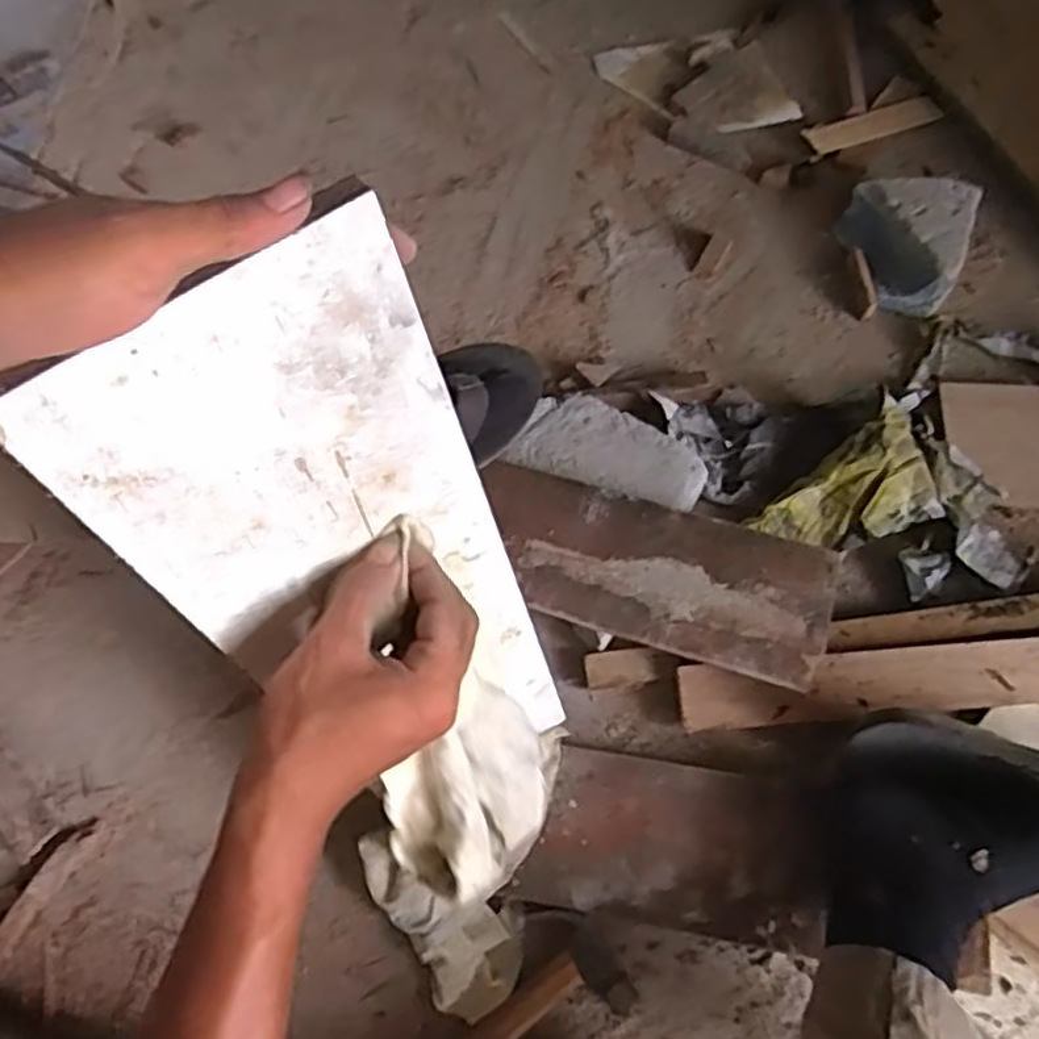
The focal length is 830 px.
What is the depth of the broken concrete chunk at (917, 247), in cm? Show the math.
Edges: (834, 228), (974, 228)
Real size ≈ 14.5 cm
Apparent size = 974 - 834 = 140 px
Depth = focal length * real size / apparent size = 830 * 14.5 / 140 = 86.0 cm
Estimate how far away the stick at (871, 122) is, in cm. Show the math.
Edges: (809, 144), (937, 106)
Real size ≈ 15.6 cm
Apparent size = sqrt((937 - 809)^2 + (144 - 106)^2) = 134 px
Depth = focal length * real size / apparent size = 830 * 15.6 / 134 = 96.6 cm
